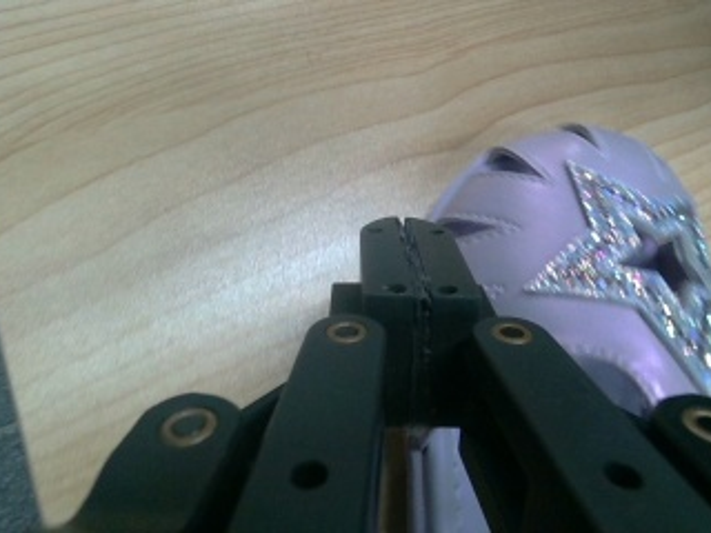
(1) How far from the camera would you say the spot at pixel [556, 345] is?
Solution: 2.8 inches.
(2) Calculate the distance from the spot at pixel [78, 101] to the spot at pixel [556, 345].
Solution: 5.1 inches.
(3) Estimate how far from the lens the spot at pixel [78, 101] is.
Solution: 5.0 inches.
